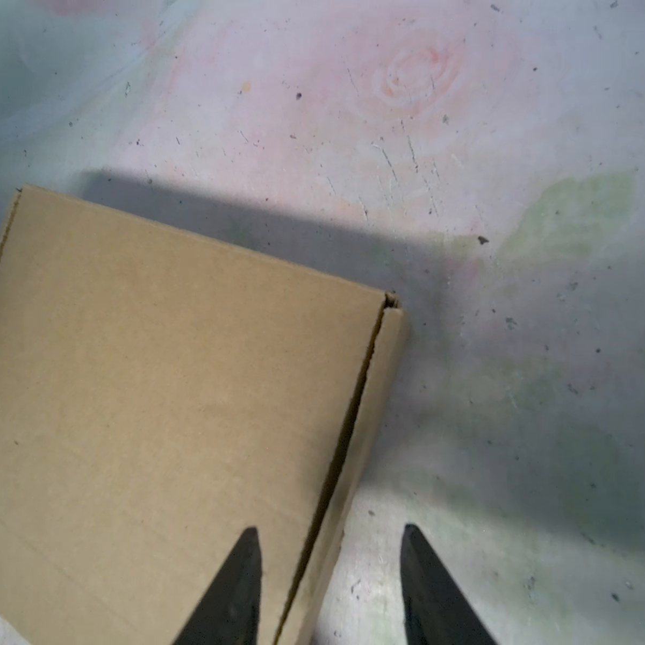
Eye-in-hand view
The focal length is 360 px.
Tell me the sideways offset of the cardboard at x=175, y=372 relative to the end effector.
Left: 57 mm.

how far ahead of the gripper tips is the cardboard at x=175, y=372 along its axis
Roughly 60 mm.

